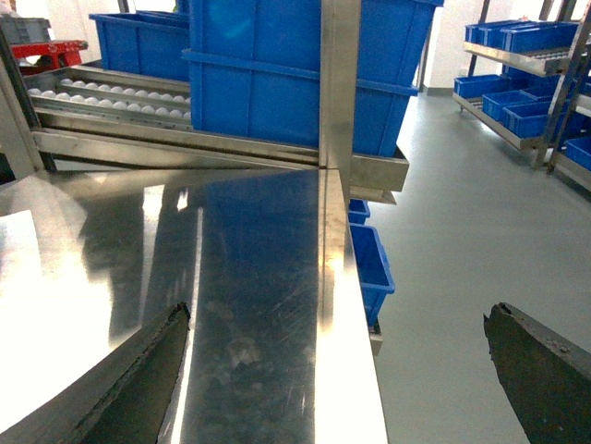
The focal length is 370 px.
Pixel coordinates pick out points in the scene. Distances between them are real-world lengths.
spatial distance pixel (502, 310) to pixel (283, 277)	35.9 centimetres
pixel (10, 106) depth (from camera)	68.0 centimetres
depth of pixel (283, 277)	44.1 centimetres
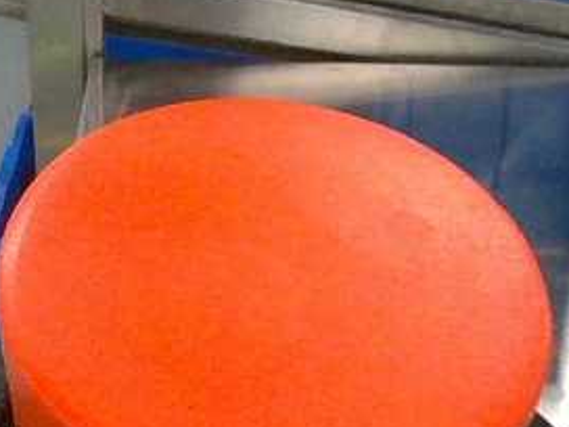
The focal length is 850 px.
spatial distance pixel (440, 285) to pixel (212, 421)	2.3 centimetres
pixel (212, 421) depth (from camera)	6.1 centimetres
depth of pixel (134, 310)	6.5 centimetres
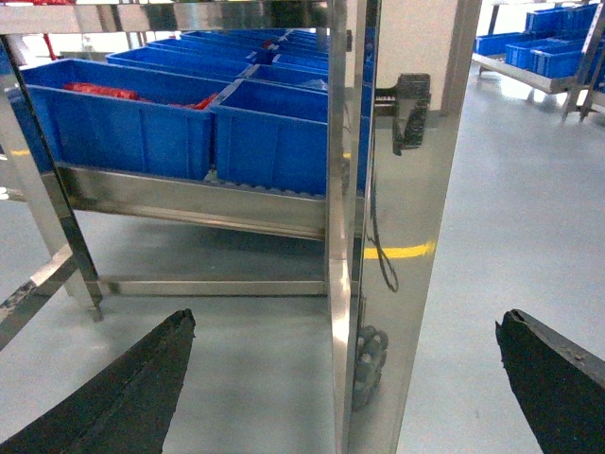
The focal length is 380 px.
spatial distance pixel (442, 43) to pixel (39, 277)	82.7 centimetres
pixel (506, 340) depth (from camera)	9.6 centimetres
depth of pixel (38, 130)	69.6 centimetres
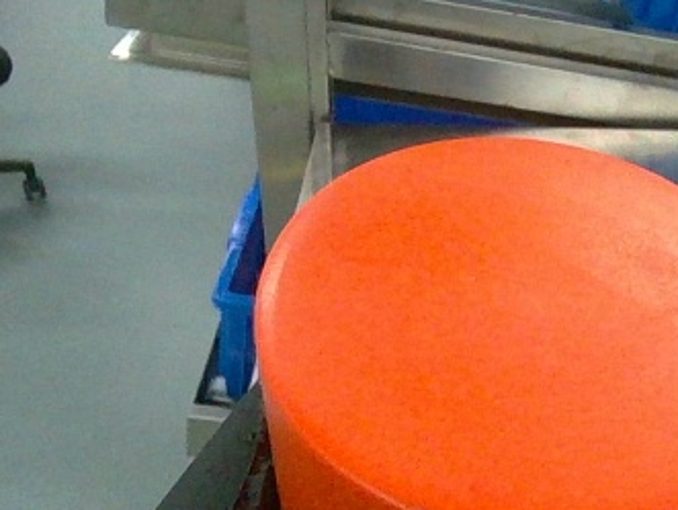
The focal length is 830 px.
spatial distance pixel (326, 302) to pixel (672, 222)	3.2 centimetres
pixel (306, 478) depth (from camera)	6.7 centimetres
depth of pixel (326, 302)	6.7 centimetres
